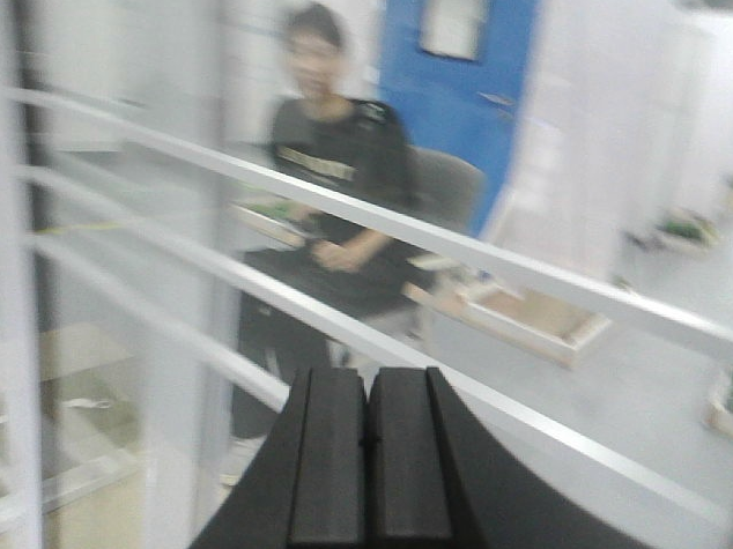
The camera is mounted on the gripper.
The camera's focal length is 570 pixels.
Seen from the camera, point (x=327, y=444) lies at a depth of 96mm.
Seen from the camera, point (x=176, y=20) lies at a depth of 373mm.
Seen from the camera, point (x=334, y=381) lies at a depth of 111mm.
